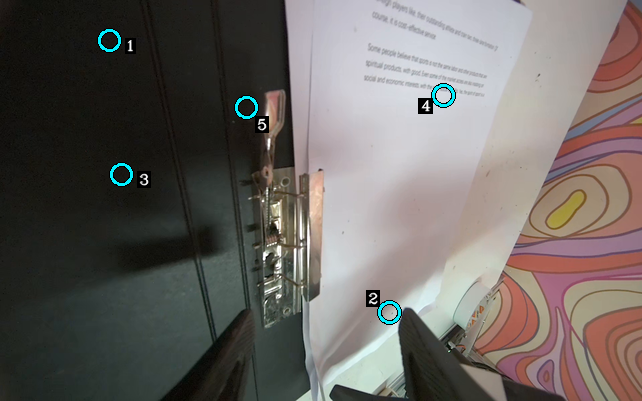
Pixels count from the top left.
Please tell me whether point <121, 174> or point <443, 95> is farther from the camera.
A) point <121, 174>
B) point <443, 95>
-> B
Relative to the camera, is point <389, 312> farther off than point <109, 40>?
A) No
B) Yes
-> B
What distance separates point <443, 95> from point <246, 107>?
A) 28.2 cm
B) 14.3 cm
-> B
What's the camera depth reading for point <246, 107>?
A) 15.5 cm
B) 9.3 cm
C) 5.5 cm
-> B
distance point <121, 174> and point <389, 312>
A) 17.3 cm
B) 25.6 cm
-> B
